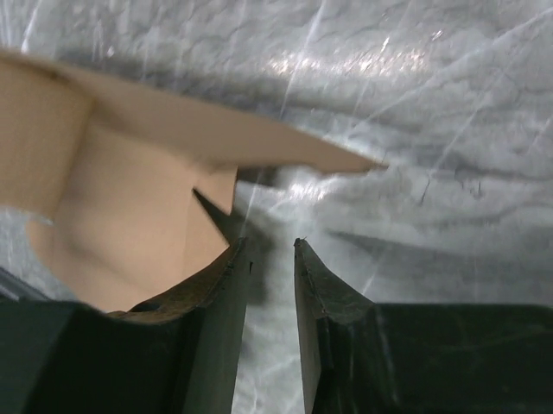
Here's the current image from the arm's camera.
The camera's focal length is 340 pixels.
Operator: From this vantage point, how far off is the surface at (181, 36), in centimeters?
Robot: That's 18.8 centimeters.
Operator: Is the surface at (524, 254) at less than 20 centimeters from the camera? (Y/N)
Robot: Y
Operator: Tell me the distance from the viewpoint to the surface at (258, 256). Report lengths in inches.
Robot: The depth is 7.7 inches.
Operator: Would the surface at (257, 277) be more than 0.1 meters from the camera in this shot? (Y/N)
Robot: Y
